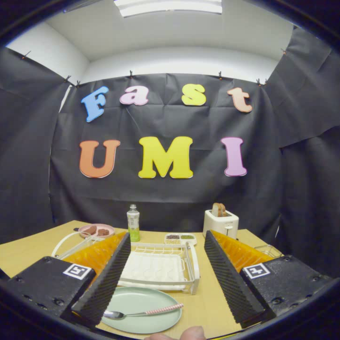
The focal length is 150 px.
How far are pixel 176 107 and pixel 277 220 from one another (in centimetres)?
124.3

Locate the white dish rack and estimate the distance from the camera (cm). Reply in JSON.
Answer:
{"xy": [158, 266], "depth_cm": 39.3}

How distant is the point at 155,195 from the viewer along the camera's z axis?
0.943 m

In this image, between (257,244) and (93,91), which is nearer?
(257,244)

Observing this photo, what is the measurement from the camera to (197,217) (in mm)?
918

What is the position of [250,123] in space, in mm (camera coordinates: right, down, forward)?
(608, -406, 978)

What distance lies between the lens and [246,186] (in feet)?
3.093

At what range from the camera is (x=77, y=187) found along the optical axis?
931 millimetres

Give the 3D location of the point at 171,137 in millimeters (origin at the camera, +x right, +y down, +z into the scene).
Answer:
(14, -247, 994)

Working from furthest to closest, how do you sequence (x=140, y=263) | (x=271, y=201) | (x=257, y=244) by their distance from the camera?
1. (x=271, y=201)
2. (x=257, y=244)
3. (x=140, y=263)

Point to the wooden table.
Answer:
(18, 255)

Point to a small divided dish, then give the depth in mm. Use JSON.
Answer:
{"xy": [180, 238], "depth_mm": 669}

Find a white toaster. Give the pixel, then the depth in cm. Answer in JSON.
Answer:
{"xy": [220, 222], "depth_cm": 57.7}

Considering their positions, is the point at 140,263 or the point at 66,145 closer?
the point at 140,263

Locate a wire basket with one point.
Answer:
(269, 250)

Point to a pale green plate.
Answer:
(142,309)

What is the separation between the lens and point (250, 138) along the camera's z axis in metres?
0.970

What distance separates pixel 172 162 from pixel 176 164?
0.029 metres

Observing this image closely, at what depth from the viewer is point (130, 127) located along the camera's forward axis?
0.999 meters

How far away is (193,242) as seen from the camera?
62.2 cm

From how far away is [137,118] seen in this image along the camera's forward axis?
3.312 ft

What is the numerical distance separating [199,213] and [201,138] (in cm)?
56.4

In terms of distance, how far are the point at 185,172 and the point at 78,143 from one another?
2.737ft
